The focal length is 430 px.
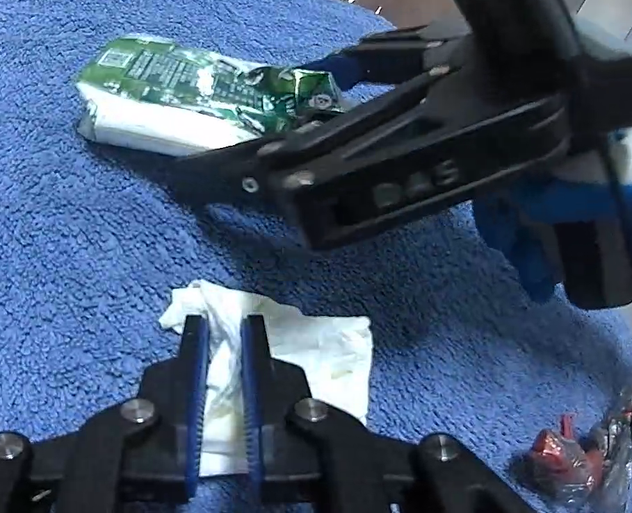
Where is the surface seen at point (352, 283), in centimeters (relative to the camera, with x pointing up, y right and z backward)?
(-1.0, 1.4, -16.5)

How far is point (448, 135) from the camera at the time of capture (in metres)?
0.09

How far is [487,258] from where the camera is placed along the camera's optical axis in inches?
8.56

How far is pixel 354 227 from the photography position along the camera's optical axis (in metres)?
0.11

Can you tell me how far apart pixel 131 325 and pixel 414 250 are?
12.8 centimetres

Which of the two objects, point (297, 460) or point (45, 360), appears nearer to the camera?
point (297, 460)

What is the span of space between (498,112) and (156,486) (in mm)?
106

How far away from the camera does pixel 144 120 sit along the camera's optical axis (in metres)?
0.14

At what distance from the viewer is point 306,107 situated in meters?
0.17

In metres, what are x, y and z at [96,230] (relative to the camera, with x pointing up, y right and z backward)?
(0.008, -0.072, -0.128)

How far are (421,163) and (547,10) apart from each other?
0.05m

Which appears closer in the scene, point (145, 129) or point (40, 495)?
point (40, 495)

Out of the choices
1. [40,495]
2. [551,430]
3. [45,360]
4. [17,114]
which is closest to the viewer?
[40,495]

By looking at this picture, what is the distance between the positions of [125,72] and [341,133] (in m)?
0.09

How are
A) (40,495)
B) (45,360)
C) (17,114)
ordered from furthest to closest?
(17,114), (45,360), (40,495)

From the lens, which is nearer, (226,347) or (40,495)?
(40,495)

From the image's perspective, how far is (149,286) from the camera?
4.97 inches

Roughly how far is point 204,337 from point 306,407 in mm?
42

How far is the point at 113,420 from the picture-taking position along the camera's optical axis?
72 millimetres

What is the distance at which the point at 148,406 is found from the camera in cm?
7.8

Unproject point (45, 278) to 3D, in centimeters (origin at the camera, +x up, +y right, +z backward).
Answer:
(-0.8, -8.1, -11.0)

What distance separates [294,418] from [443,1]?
970 mm

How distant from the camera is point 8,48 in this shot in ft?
0.51
